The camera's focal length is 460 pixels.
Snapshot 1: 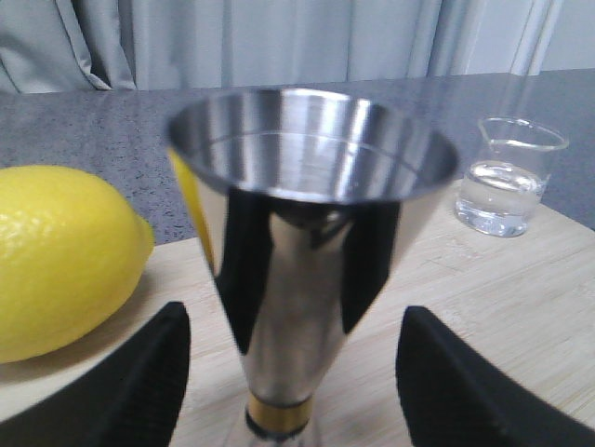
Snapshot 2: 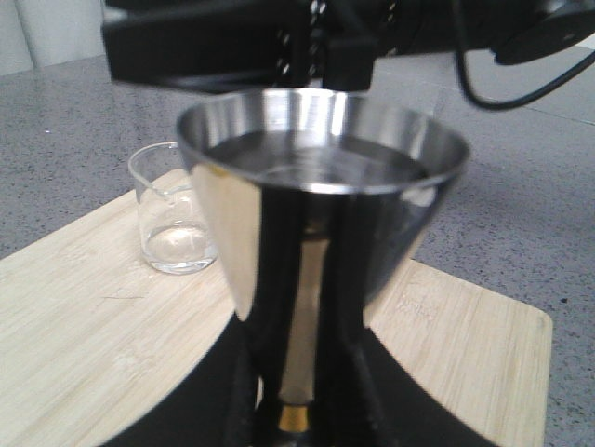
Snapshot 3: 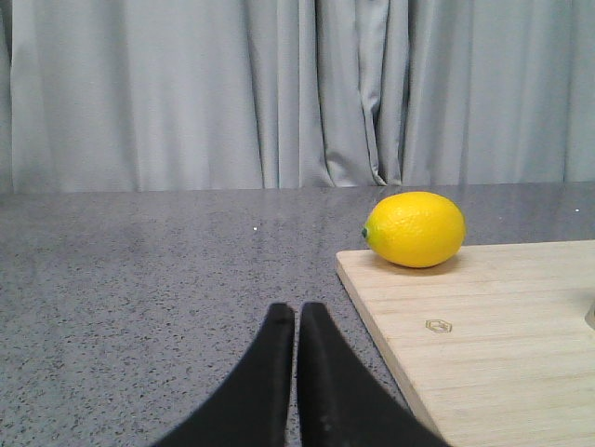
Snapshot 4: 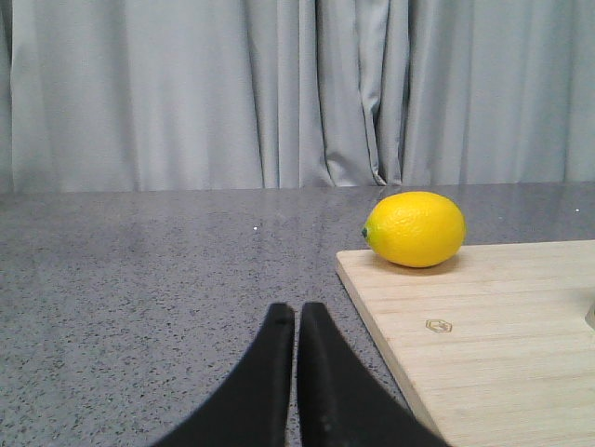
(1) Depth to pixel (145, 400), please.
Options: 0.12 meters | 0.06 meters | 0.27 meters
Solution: 0.27 meters
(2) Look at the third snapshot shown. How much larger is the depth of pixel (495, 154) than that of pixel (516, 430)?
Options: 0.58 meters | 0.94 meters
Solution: 0.58 meters
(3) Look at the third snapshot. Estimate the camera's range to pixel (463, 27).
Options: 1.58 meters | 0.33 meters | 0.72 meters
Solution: 0.72 meters
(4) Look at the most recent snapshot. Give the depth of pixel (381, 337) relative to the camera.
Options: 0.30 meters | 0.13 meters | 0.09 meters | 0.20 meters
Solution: 0.30 meters
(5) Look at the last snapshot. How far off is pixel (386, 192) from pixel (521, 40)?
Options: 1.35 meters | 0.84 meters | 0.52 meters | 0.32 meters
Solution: 0.32 meters
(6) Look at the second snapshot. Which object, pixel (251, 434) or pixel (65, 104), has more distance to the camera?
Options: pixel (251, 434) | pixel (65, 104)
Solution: pixel (65, 104)
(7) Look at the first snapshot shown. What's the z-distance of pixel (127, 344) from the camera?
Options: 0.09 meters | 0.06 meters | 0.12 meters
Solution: 0.09 meters
